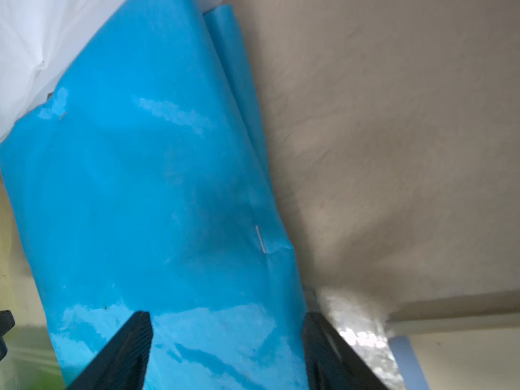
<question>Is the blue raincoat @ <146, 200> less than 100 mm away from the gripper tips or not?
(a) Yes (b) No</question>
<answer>(a)</answer>
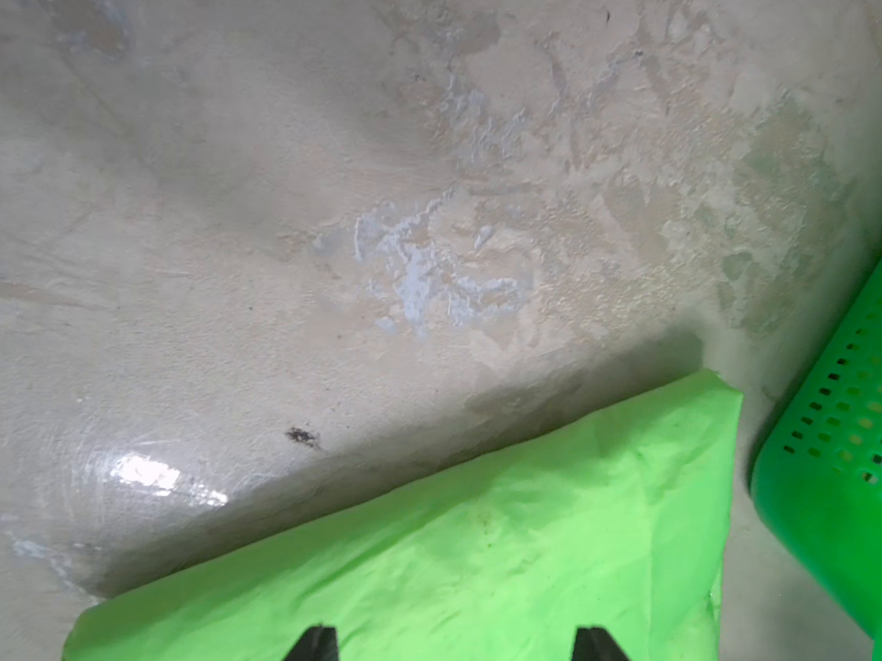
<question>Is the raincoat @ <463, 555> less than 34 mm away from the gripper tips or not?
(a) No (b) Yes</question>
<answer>(a)</answer>
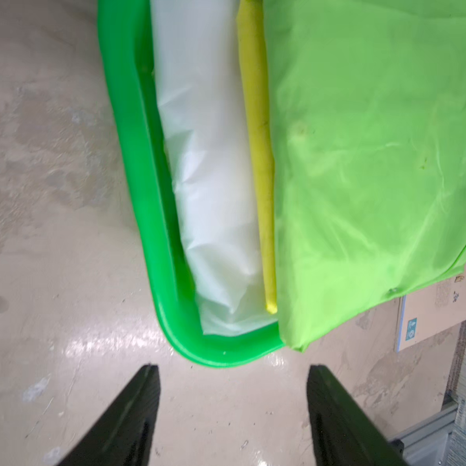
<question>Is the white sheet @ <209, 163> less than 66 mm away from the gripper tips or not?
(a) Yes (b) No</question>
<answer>(b)</answer>
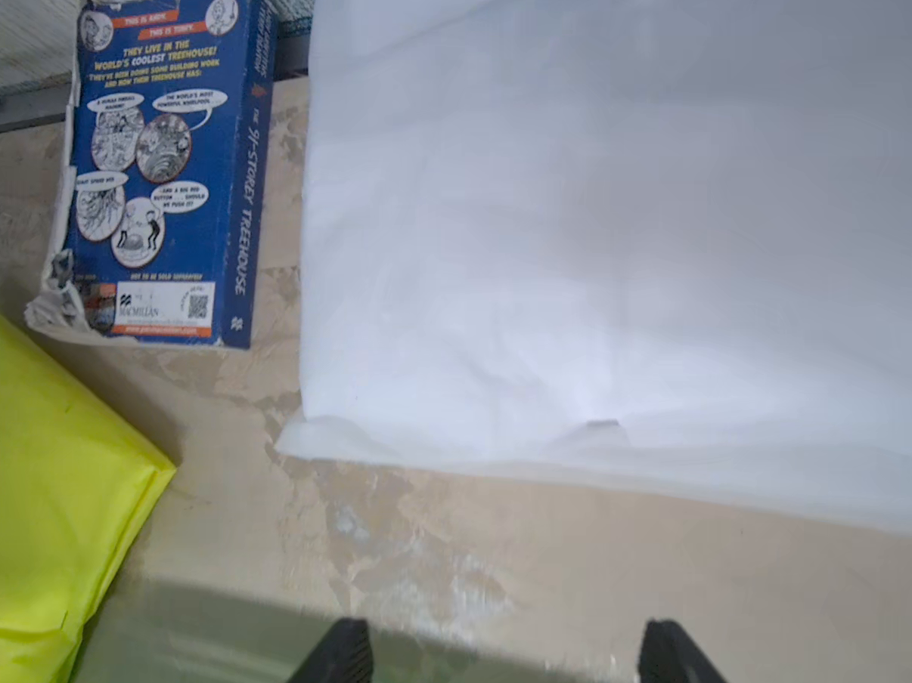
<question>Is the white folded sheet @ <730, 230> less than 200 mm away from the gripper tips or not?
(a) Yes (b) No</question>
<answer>(a)</answer>
